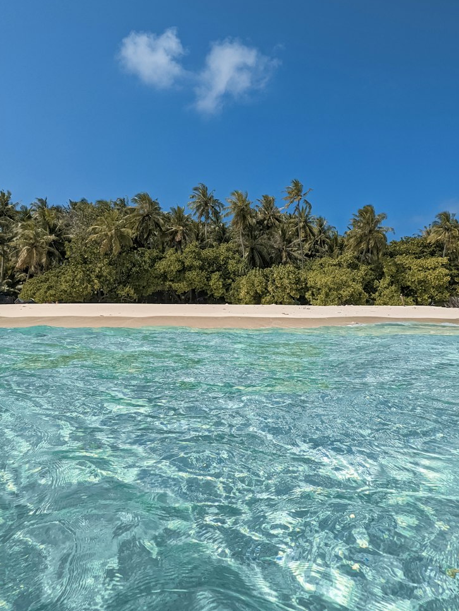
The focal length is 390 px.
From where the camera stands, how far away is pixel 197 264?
35391 millimetres

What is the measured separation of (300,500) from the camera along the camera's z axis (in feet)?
12.1

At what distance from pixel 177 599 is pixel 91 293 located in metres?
32.5

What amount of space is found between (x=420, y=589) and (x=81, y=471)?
3225mm

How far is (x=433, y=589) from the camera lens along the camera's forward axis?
2.62 metres

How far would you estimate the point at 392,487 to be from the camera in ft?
12.7

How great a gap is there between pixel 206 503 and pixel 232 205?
35265mm

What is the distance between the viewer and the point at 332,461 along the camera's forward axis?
174 inches

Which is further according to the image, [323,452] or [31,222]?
[31,222]

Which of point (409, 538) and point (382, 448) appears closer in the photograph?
point (409, 538)

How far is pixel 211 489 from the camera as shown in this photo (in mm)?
3922

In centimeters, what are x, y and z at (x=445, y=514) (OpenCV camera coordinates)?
(184, 177, 340)

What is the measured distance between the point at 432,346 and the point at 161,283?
26491mm

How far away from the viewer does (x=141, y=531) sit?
3.33m

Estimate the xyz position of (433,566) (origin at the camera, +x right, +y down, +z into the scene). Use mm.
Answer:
(1431, 1814, 2832)

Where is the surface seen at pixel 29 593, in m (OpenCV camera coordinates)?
(-1.25, 1.79, 2.70)

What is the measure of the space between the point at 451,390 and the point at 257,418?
152 inches

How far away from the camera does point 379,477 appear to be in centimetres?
405

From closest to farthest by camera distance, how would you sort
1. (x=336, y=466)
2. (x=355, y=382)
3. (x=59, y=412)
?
1. (x=336, y=466)
2. (x=59, y=412)
3. (x=355, y=382)

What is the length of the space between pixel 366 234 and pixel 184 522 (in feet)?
117

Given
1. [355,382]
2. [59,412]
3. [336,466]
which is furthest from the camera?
[355,382]

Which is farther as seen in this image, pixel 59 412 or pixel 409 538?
pixel 59 412

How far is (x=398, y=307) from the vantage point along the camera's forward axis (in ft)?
92.7
